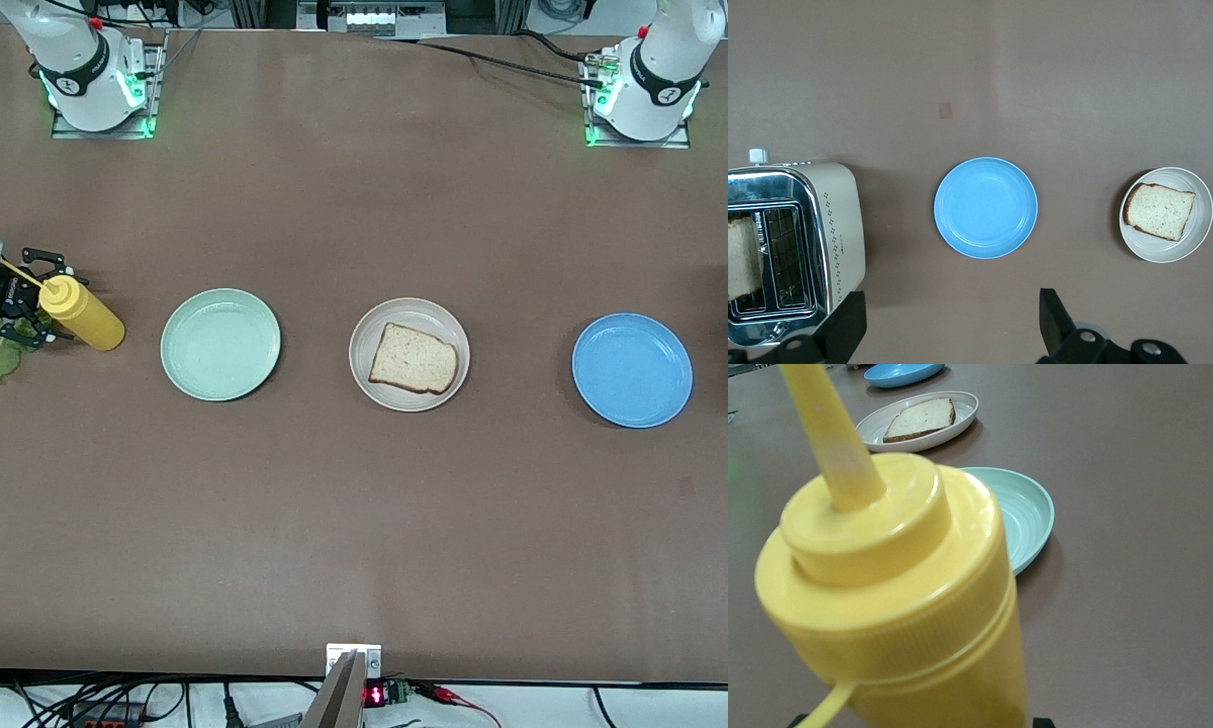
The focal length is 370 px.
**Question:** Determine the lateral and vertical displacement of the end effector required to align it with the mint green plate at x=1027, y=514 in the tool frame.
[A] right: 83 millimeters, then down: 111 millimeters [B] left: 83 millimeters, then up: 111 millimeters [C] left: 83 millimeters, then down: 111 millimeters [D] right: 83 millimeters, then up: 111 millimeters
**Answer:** [D]

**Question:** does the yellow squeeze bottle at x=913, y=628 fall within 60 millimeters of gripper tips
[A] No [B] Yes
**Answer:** [A]

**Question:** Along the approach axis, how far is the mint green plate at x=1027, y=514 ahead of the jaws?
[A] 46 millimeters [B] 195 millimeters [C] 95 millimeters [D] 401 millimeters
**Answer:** [B]

